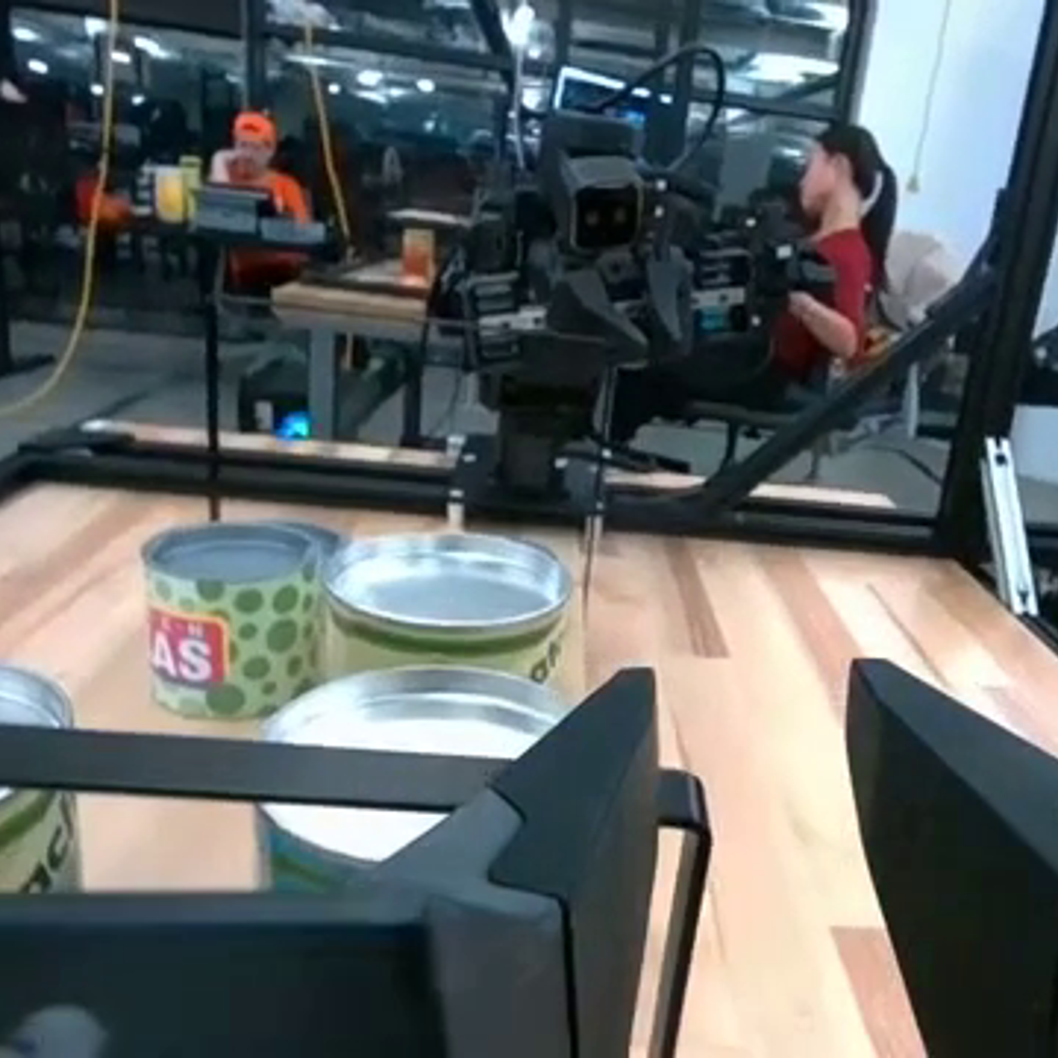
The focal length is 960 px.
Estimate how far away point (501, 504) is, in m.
0.729
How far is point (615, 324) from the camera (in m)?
0.538
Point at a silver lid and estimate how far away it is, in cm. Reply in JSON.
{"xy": [454, 583], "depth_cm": 26.9}
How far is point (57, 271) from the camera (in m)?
3.566
